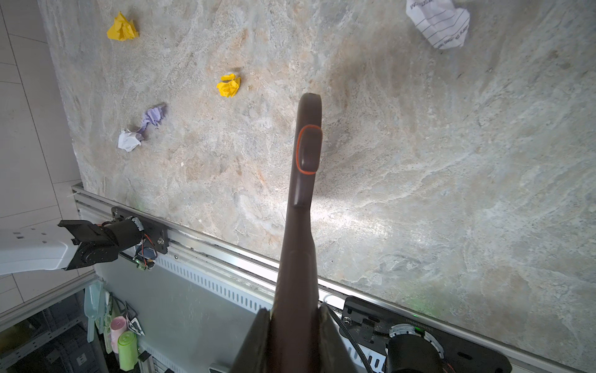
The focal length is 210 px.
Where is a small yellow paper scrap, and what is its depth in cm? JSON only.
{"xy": [123, 31], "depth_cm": 35.6}
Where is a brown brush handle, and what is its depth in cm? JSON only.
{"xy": [292, 354], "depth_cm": 7.0}
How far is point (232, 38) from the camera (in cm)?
29.9
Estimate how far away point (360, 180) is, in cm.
27.6
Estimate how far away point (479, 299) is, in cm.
25.3
